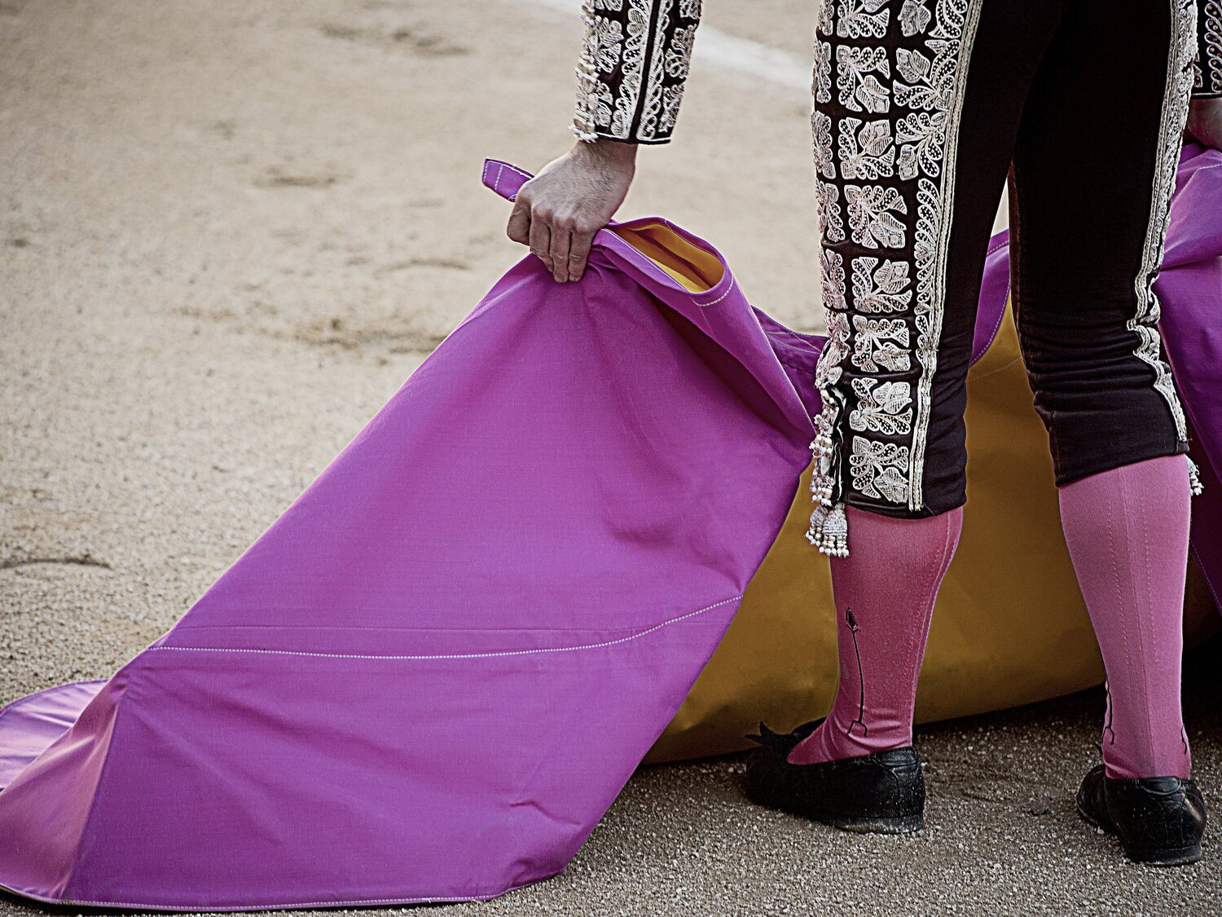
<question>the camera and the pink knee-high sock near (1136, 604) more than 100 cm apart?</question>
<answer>Yes.</answer>
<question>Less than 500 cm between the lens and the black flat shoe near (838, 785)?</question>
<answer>Yes.</answer>
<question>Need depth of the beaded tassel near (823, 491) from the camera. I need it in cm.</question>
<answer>205.0 cm.</answer>
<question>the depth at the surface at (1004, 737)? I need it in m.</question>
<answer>2.390 m.</answer>
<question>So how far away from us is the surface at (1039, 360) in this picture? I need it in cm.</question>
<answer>204.7 cm.</answer>
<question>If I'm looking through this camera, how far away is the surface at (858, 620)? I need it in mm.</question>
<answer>2076 mm.</answer>
